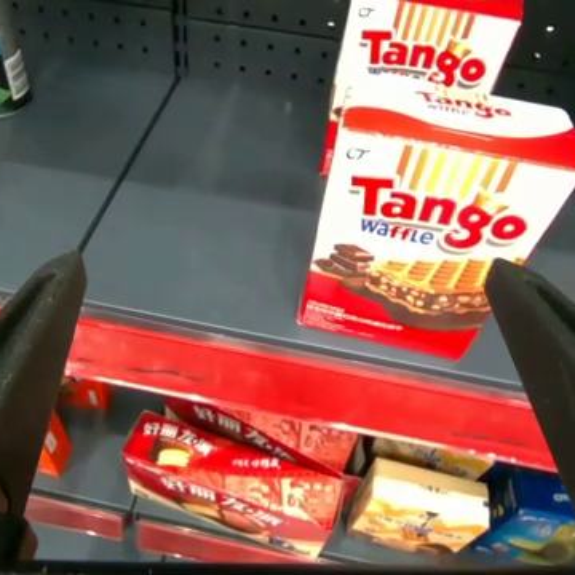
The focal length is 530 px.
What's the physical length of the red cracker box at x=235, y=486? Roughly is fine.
246 millimeters
